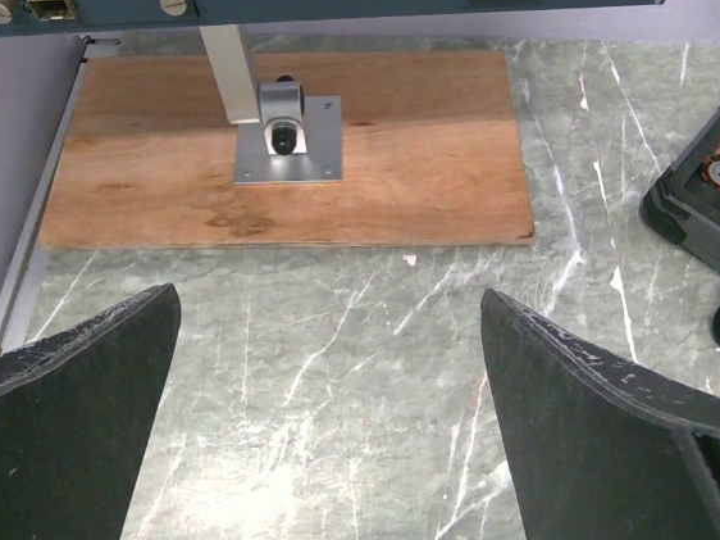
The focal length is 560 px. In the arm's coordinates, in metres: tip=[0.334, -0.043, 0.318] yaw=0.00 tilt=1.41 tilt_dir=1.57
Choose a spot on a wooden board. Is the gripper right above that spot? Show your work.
Wooden board: pixel (432, 190)
Spot straight below the gripper: (340, 463)
Offset right in the picture ≈ 0.080 m
Offset up in the picture ≈ 0.229 m
Picture right, in the arm's axes = (cos(yaw), sin(yaw)) = (cos(0.00), sin(0.00)) = (1.000, 0.000)
Picture up, in the arm's axes = (-sin(yaw), cos(yaw)) = (0.000, 1.000)
Move = offset right * picture right + offset up * picture up = 0.080 * (1.000, 0.000) + 0.229 * (0.000, 1.000) = (0.080, 0.229) m
Target = tip + move = (0.334, -0.043) + (0.080, 0.229) = (0.414, 0.186) m
Length of the move = sqrt(0.080^2 + 0.229^2) = 0.243 m
Lined up (within 0.02 m)? 0.243 >= 0.02, so no
